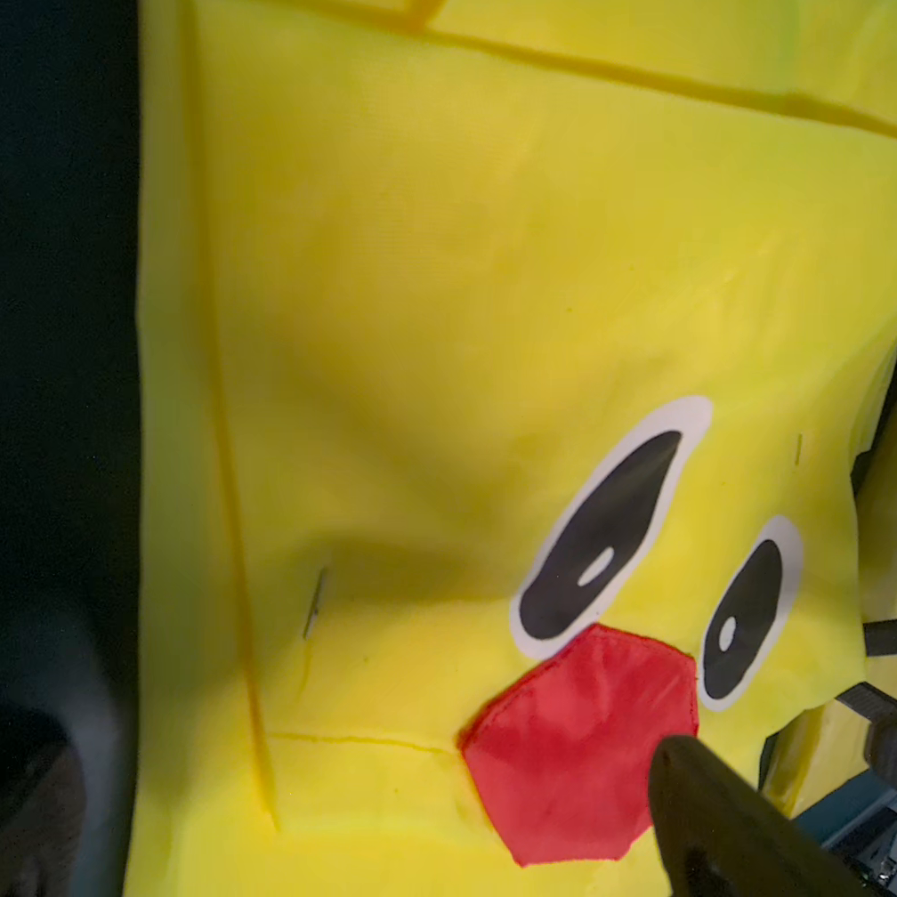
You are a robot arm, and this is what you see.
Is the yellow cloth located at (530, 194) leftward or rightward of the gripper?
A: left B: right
B
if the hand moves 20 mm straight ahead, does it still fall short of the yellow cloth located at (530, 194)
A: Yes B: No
A
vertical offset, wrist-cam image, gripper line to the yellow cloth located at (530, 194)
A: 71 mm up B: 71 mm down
A
